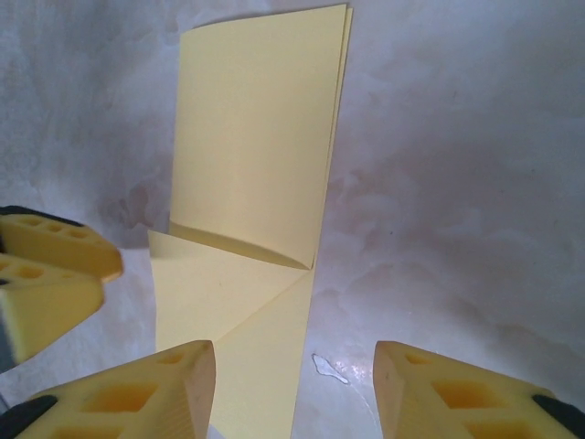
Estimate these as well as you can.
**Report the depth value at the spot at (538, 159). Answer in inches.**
3.5 in.

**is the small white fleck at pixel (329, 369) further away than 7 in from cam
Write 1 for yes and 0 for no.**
0

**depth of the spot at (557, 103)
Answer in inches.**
3.4 in.

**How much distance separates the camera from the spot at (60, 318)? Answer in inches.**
6.0 in.

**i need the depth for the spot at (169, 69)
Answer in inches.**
7.7 in.

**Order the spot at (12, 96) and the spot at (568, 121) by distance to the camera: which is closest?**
The spot at (568, 121).

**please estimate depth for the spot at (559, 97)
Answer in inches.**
3.4 in.

